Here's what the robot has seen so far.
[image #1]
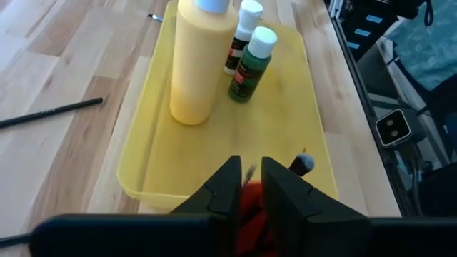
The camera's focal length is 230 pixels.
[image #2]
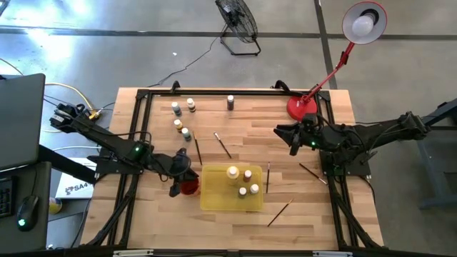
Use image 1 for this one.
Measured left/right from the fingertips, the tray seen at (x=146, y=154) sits 10.0 cm to the left.
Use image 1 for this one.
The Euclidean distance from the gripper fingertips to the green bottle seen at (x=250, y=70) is 18.6 cm.
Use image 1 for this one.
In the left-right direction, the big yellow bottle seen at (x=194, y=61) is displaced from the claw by 4.1 cm to the left.
